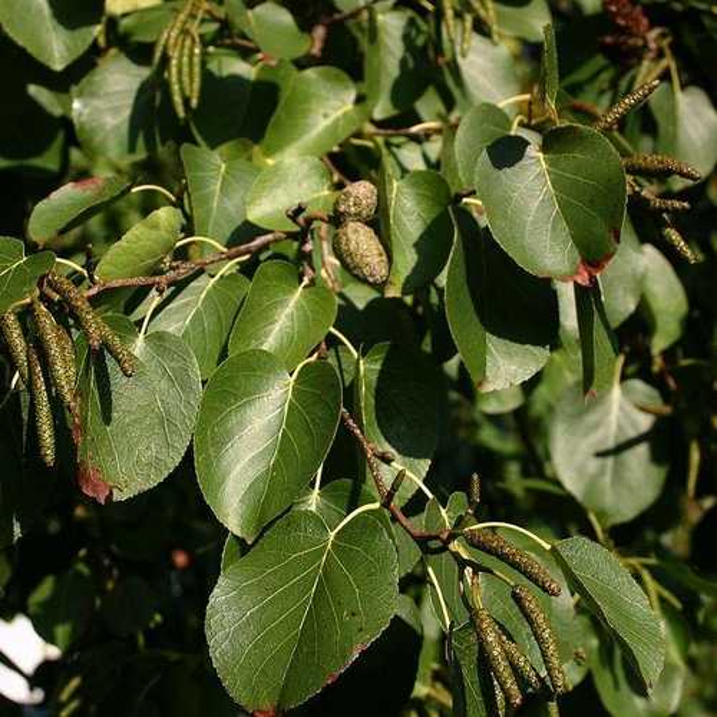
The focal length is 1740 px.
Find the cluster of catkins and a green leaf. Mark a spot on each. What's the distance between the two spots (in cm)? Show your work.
Cluster of catkins: at (535, 617), depth ~ 50.4 cm
Green leaf: at (300, 608), depth ~ 52.3 cm
Gap across the image ~ 6.9 cm
Depth gap = 52.3 - 50.4 = 1.9 cm
Distance = sqrt(gap across the image**2 + depth gap**2) = sqrt(6.9**2 + 1.9**2) = 7.2 cm
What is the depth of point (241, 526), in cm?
53.6
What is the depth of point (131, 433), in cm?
53.4
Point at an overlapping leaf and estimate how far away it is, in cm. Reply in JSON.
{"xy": [263, 436], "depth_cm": 55.3}
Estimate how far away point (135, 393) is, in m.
0.54
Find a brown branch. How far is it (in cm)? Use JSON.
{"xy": [188, 266], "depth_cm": 58.1}
